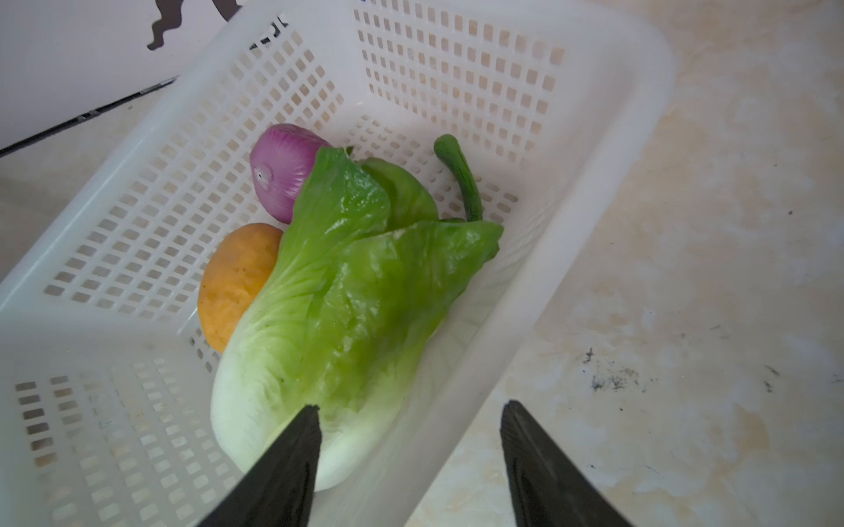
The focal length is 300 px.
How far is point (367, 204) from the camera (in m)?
0.12
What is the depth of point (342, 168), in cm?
12.9
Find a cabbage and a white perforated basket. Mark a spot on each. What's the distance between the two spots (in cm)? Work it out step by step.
Cabbage: pixel (373, 269), depth: about 11.8 cm
White perforated basket: pixel (546, 81), depth: about 17.6 cm
Offset in the image plane: about 14.0 cm
Depth offset = 17.6 - 11.8 = 5.8 cm
Straight-line distance = sqrt(offset in the image plane^2 + depth offset^2) = sqrt(14.0^2 + 5.8^2) = 15.2 cm
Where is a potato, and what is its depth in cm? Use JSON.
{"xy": [241, 264], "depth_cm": 19.8}
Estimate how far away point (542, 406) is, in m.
0.18
